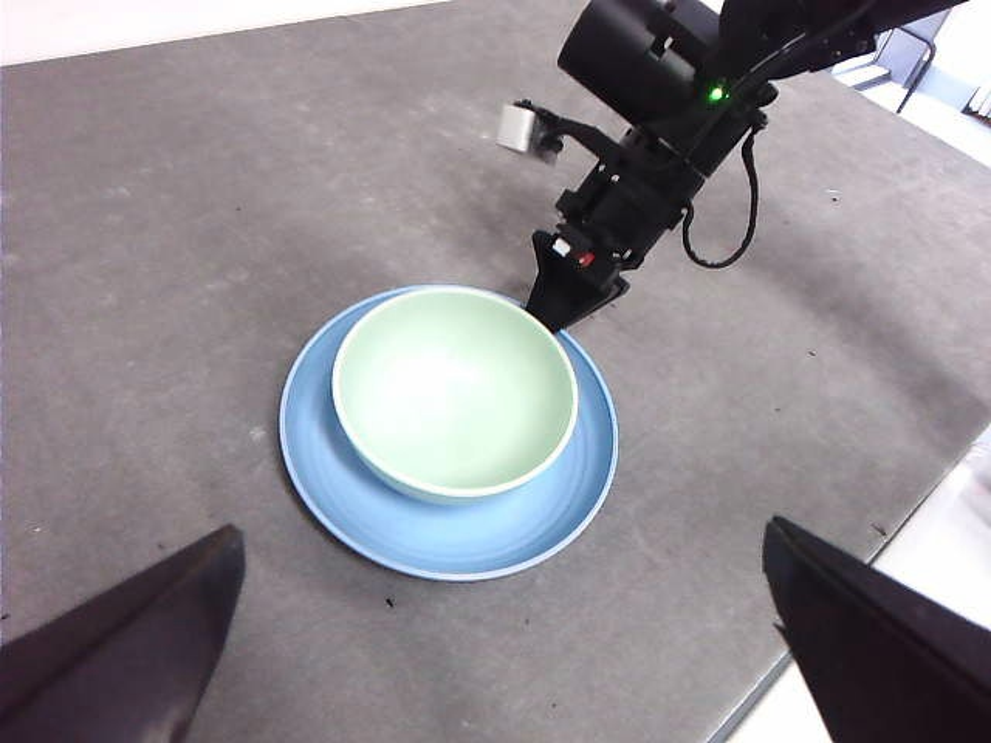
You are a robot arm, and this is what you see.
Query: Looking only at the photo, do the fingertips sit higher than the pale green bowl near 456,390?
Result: no
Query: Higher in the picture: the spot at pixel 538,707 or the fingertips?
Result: the fingertips
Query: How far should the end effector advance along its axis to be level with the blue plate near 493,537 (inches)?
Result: 9.4 inches
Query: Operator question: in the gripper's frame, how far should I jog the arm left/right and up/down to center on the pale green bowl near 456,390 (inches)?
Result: 1.4 inches left, then 3.9 inches down
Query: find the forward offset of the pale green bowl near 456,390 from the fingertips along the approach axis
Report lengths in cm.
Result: 31.9 centimeters
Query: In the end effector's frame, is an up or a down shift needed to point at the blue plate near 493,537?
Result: down
